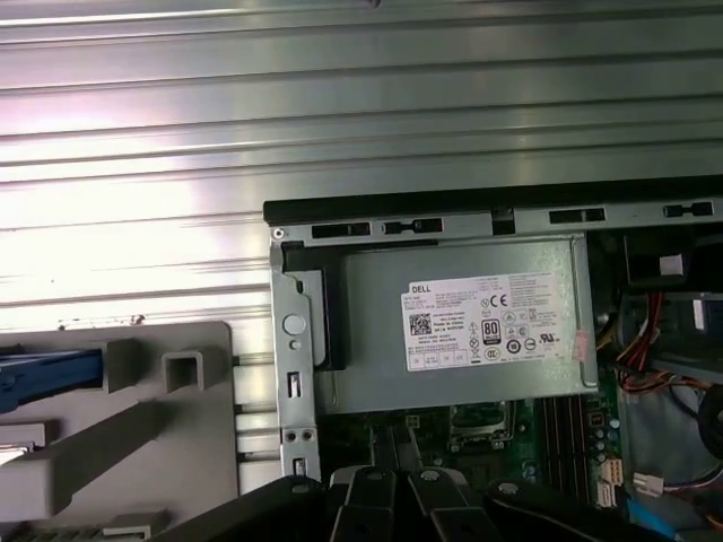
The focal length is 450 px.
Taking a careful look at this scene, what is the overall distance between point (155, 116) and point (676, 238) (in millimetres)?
382

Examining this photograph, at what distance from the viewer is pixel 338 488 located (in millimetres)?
115

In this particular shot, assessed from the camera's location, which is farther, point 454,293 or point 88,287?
point 88,287

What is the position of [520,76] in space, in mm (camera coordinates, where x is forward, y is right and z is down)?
(381, 136, -173)

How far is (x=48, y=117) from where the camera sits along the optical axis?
1.221ft

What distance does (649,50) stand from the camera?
0.386 metres

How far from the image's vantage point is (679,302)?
1.195 ft

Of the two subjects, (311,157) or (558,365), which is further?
(311,157)

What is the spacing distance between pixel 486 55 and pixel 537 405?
296mm

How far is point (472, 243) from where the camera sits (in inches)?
8.46

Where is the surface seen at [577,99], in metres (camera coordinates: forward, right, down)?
(0.382, 0.186, -0.153)

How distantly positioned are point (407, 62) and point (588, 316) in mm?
270

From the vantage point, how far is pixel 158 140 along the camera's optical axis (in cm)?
37.3

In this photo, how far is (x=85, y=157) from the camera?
37.1cm

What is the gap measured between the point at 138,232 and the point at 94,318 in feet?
0.264

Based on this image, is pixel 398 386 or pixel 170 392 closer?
pixel 398 386

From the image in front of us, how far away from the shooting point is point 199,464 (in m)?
0.356
